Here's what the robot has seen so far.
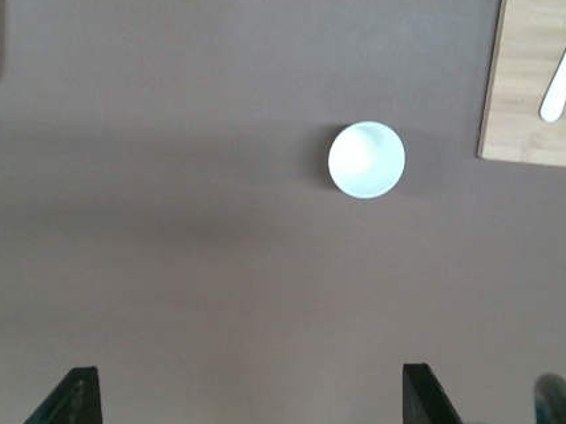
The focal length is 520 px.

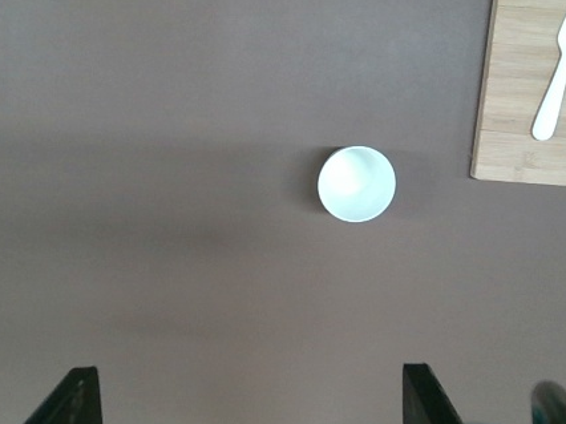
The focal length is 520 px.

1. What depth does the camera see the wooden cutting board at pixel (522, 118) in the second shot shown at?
55.6 cm.
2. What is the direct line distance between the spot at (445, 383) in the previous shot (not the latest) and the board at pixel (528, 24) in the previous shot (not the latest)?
Straight line: 44.4 cm.
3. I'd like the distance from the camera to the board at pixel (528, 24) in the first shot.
The depth is 54.1 cm.
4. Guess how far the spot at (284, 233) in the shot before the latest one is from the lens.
I'd estimate 62.2 cm.
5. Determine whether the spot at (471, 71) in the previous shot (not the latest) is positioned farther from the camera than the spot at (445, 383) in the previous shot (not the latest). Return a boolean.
False
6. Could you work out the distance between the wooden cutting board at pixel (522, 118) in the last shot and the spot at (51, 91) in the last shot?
It comes to 52.8 cm.
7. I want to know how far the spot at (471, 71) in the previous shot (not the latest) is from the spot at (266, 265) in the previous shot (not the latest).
My estimate is 32.8 cm.
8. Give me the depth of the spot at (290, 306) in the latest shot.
About 62.9 cm from the camera.
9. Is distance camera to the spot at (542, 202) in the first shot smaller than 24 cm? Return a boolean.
False
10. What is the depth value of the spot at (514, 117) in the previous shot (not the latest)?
56.5 cm.
